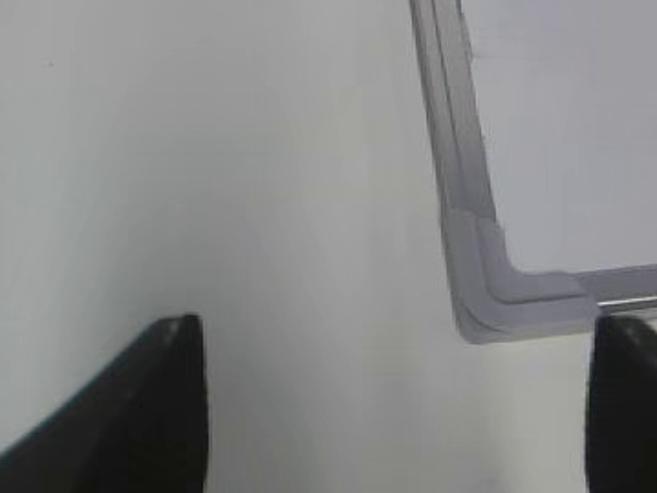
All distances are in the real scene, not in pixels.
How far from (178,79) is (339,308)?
4.68 inches

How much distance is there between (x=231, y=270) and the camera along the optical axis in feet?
1.11

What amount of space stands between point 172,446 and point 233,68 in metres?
0.28

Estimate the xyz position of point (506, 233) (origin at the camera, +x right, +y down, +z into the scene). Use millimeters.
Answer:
(65, -5, 328)

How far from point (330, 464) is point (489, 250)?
92mm

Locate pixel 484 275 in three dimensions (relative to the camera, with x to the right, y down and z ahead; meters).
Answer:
(0.055, 0.010, 0.322)

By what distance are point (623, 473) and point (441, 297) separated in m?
0.22

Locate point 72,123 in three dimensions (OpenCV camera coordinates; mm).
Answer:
(-104, -50, 366)

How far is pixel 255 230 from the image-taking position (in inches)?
13.49

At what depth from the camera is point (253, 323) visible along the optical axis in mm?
331

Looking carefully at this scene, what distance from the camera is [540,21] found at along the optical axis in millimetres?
356

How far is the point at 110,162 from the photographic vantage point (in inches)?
14.13

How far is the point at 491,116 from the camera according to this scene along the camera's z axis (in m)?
0.34

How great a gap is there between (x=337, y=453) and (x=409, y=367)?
0.04 meters

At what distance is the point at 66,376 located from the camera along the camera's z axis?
33.2 cm

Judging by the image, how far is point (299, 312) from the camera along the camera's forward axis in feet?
1.08

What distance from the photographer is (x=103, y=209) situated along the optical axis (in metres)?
0.35

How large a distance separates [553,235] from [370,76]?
0.10 meters
